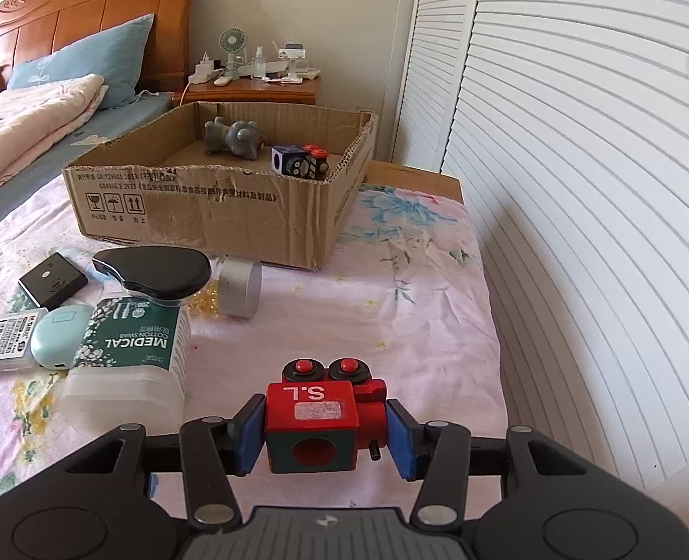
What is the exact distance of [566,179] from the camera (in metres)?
0.36

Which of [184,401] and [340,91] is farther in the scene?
[340,91]

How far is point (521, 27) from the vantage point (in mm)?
425

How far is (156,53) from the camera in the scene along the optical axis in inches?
42.88

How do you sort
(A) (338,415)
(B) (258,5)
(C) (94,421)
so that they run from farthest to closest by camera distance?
(B) (258,5) → (C) (94,421) → (A) (338,415)

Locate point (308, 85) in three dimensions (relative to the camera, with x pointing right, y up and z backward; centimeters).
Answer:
(-11.3, 66.3, -116.0)

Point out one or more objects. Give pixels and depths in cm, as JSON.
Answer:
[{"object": "round tin", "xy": [239, 295], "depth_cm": 22.7}, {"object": "cardboard box", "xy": [218, 209], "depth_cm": 26.5}, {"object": "toy block", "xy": [299, 162], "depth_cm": 36.5}, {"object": "oval case", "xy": [59, 345], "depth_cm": 18.7}, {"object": "plush toy", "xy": [233, 138], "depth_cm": 41.2}, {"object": "bed", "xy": [431, 295], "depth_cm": 27.9}]

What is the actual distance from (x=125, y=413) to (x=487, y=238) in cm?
55.2

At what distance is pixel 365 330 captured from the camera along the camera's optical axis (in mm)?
249

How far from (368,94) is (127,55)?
95.2 centimetres

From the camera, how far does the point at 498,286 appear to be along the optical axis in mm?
526

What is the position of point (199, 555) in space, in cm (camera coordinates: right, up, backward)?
(-2.0, -3.9, -4.0)

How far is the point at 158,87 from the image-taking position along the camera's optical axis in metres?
1.15

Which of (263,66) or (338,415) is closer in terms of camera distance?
(338,415)

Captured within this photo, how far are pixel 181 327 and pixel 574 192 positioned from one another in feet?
1.30

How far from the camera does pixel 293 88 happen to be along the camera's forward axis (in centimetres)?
109.7

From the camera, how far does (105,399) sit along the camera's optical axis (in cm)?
14.3

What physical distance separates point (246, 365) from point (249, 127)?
312mm
